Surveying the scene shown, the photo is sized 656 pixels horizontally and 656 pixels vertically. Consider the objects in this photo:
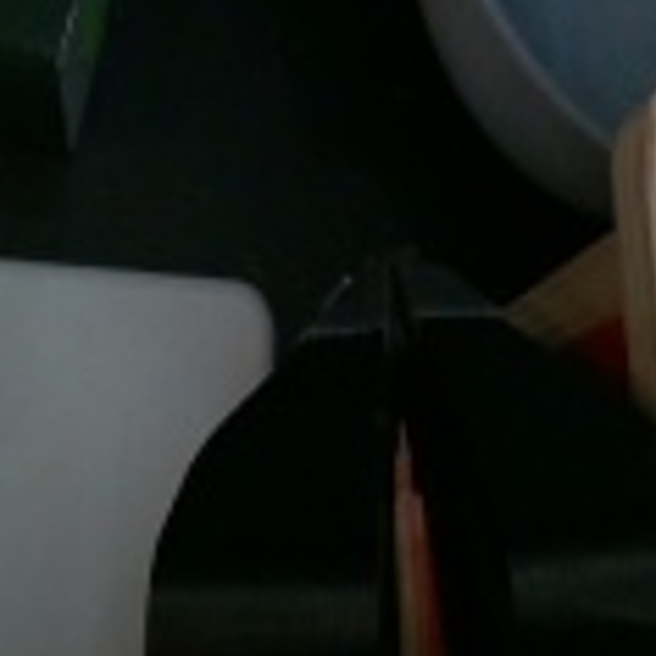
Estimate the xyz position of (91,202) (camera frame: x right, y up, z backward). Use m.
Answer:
(-0.053, 0.021, -0.196)

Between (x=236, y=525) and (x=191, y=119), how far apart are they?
139mm

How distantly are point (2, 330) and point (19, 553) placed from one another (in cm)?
3.5

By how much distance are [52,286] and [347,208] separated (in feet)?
0.226

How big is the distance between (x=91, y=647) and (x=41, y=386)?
0.041 m

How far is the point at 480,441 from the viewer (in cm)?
8.8

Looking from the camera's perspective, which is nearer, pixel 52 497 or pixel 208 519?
pixel 208 519

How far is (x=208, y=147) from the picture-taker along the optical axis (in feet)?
0.670

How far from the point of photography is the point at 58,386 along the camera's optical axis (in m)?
0.188

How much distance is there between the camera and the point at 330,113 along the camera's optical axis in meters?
0.213

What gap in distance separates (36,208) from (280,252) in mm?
55

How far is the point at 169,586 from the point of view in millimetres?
74

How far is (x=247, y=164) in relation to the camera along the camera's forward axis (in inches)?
8.10

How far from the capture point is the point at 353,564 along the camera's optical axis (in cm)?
7.4

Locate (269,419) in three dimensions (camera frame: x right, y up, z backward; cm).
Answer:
(-0.6, -0.7, -9.3)

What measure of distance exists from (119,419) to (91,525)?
17 mm

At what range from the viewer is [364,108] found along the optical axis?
0.708 ft

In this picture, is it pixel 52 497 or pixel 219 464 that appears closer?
pixel 219 464

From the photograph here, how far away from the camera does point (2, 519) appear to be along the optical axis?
18.1 centimetres

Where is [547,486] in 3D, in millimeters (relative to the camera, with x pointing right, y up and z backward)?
(20, -11, -80)

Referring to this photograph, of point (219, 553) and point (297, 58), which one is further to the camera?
point (297, 58)
